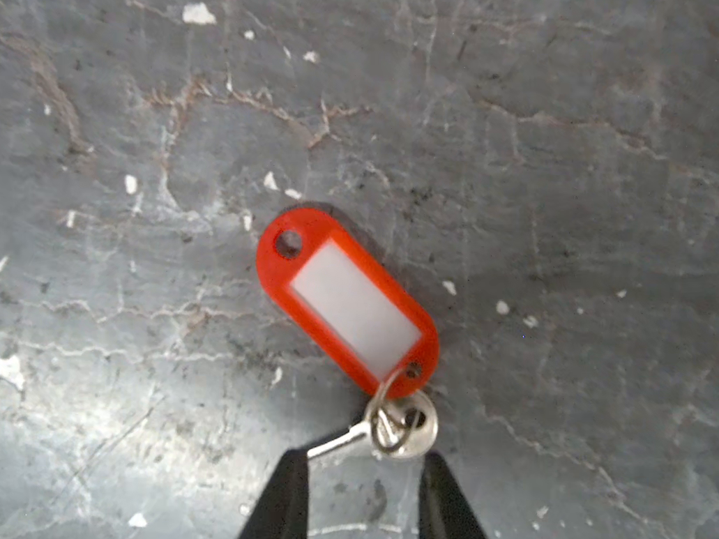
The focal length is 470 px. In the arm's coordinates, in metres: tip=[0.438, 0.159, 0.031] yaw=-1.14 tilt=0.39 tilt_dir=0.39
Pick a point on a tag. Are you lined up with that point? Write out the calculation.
Tag: pixel (324, 281)
Going straight down, the gripper lands at: (356, 423)
Error right in the picture ≈ -0.006 m
Error up in the picture ≈ 0.034 m
Picture right, in the arm's axes = (cos(yaw), sin(yaw)) = (cos(-1.14), sin(-1.14)) = (0.418, -0.909)
Picture up, in the arm's axes = (-sin(yaw), cos(yaw)) = (0.909, 0.418)
Move = error right * picture right + error up * picture up = -0.006 * (0.418, -0.909) + 0.034 * (0.909, 0.418) = (0.028, 0.020) m
New position = tip + move = (0.438, 0.159) + (0.028, 0.020) = (0.466, 0.179) m
Distance to move = sqrt(0.028^2 + 0.020^2) = 0.034 m
Lined up (within 0.02 m)? 0.034 >= 0.02, so no
